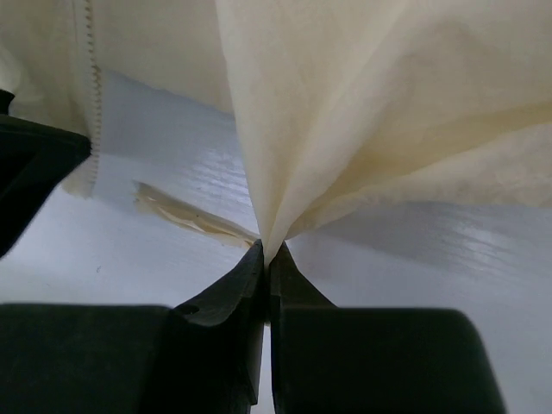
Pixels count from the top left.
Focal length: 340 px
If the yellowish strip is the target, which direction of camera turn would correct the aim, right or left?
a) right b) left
b
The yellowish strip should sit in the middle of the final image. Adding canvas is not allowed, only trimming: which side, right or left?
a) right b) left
a
